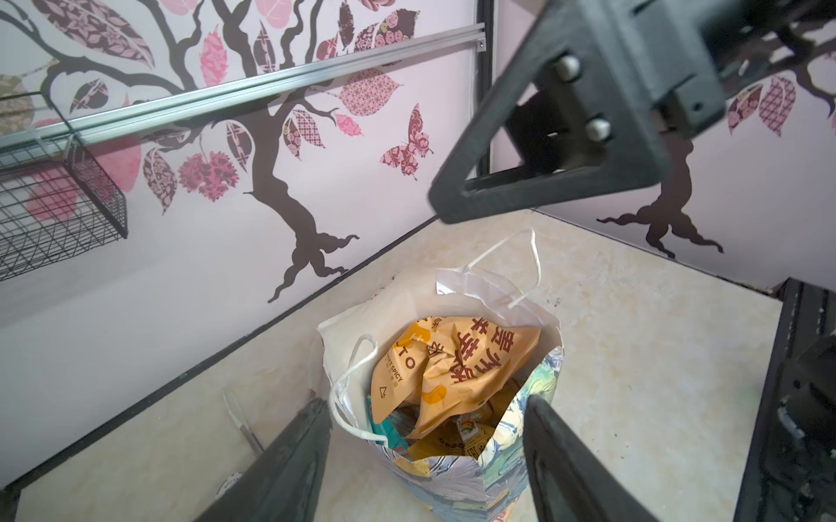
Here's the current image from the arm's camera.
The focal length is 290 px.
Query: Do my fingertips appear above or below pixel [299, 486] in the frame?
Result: Above.
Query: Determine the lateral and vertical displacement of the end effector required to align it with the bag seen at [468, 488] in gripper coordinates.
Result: 36 millimeters to the right, 163 millimeters down.
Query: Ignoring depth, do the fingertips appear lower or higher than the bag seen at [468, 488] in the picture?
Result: Higher.
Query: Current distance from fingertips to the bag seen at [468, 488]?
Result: About 178 millimeters.
